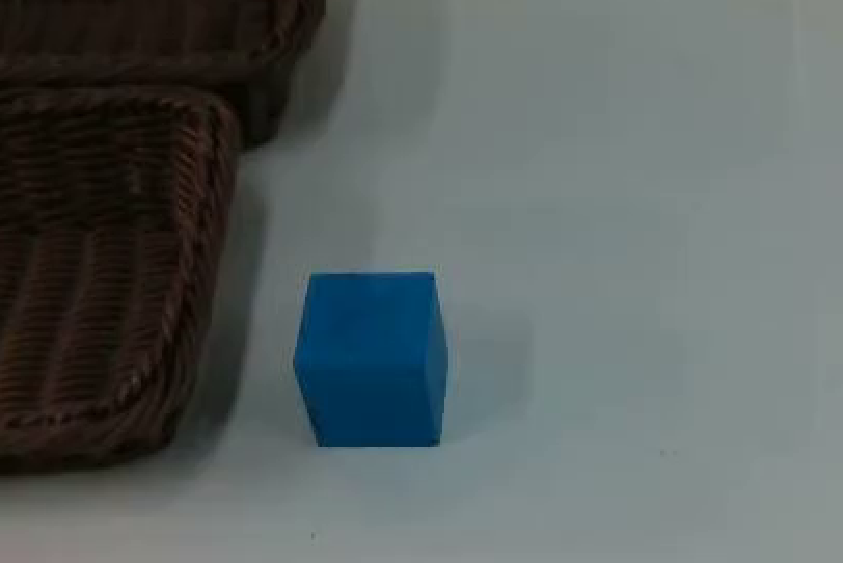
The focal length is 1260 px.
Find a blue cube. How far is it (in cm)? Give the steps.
Position in the image: (368, 358)
Edges: (370, 273), (370, 445)
Size in the image = 445 - 273 = 172 px
True size: about 6.8 cm
Distance from the camera = focal length * true size / size in the image = 1260 * 6.8 / 172 = 49.8 cm
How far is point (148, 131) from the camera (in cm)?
54.9
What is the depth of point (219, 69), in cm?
55.4
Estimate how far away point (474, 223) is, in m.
0.589
